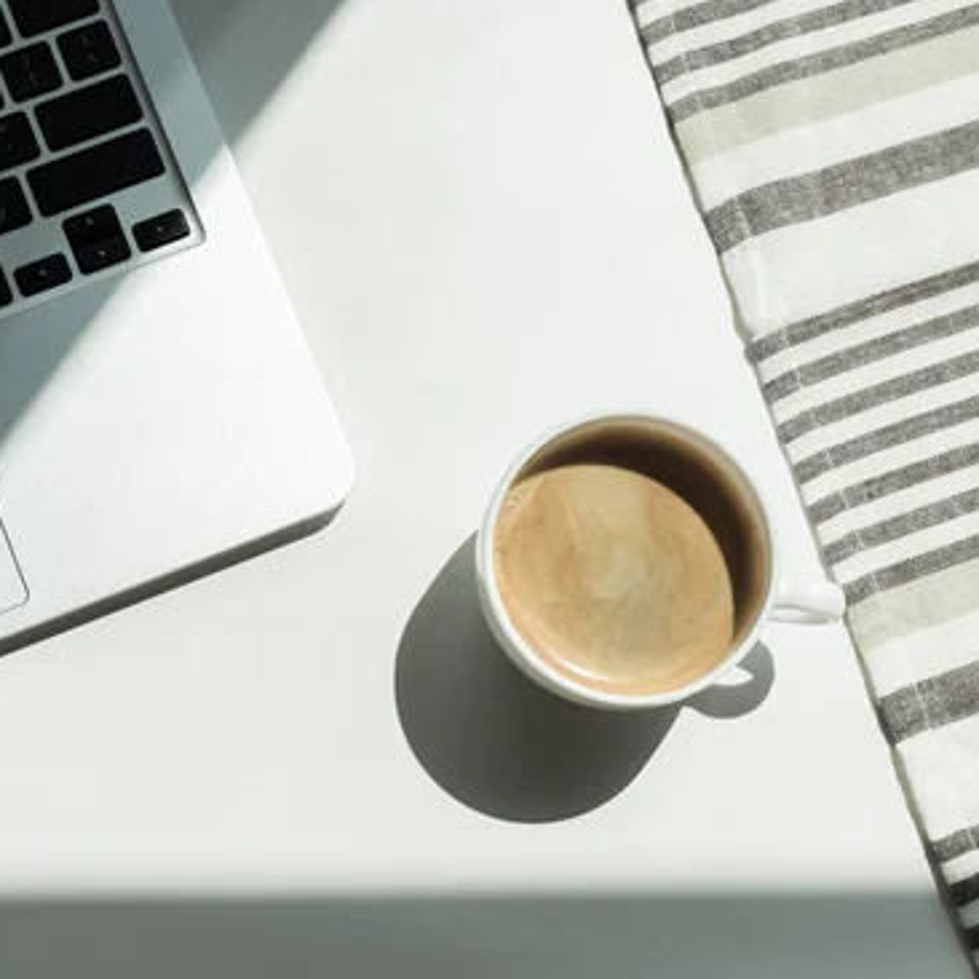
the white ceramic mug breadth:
10.1 cm.
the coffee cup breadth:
10.4 cm.
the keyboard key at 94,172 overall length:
3.8 cm.
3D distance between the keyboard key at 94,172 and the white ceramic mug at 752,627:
22.6 cm.
